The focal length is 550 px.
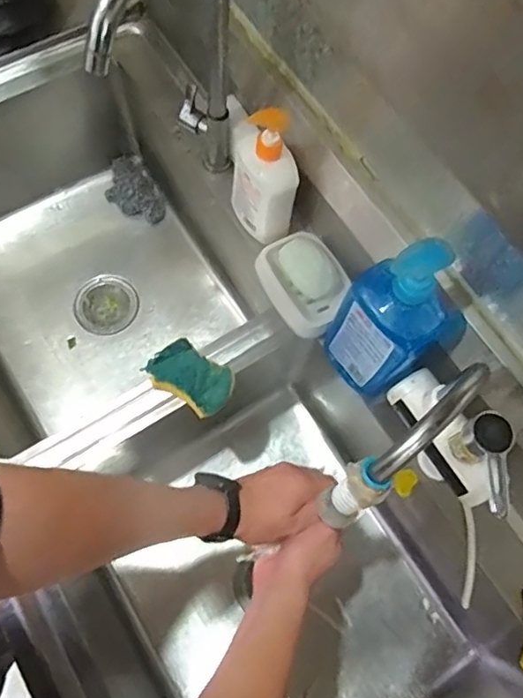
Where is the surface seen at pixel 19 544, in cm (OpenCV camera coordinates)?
(-14.2, 11.5, 32.1)

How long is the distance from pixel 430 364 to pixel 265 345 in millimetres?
207

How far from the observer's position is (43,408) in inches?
35.30

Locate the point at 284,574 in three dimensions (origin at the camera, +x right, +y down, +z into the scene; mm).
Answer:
(22, 211, 512)

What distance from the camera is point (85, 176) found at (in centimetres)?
103.3

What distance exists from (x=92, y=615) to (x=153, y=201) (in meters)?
0.701

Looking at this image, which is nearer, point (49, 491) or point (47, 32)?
point (49, 491)

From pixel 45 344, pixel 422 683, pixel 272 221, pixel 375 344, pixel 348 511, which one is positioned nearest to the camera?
pixel 348 511

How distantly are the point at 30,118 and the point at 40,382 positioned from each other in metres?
0.428

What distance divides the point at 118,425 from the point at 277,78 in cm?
47.5

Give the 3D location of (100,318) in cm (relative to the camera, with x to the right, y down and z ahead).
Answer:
(-29.3, -5.6, 99.7)

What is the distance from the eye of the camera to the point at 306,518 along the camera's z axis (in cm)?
54.5

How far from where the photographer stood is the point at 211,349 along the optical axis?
0.701m

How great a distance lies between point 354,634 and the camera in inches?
31.87

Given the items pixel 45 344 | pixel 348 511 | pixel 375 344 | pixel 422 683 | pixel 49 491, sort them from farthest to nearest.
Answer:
1. pixel 45 344
2. pixel 422 683
3. pixel 375 344
4. pixel 348 511
5. pixel 49 491

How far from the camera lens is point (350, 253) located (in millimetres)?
742

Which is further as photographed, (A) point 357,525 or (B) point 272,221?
(A) point 357,525

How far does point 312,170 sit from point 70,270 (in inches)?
22.32

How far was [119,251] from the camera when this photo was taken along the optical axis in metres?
1.054

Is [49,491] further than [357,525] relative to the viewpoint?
No

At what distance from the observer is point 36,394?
2.967ft

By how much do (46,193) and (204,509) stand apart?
76.8 centimetres

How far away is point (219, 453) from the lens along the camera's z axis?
890 mm
